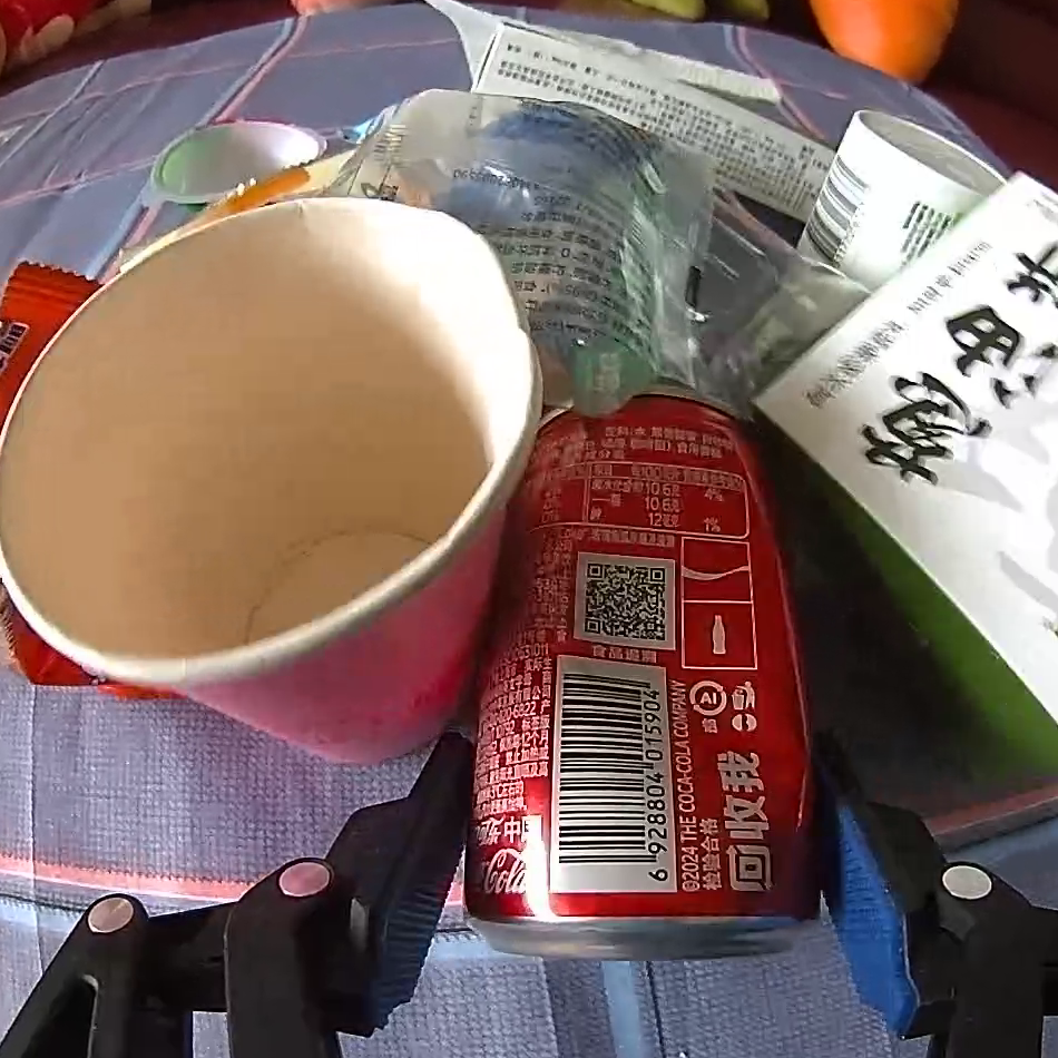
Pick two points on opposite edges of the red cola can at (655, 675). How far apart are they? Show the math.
True size ≈ 4.8 cm
Endpoints: (481, 681), (797, 671)
Size in the image = √((797 - 481)² + (681 - 671)²) = 316 px
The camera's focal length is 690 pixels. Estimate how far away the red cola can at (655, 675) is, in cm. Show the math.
Depth = focal length × true size / size in the image = 690 × 4.8 / 316 = 10.5 cm
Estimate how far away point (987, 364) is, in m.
0.117
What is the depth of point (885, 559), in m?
0.120
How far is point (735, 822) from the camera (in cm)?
8.9
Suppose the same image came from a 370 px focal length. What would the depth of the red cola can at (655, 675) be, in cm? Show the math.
Depth = focal length × true size / size in the image = 370 × 4.8 / 316 = 5.6 cm
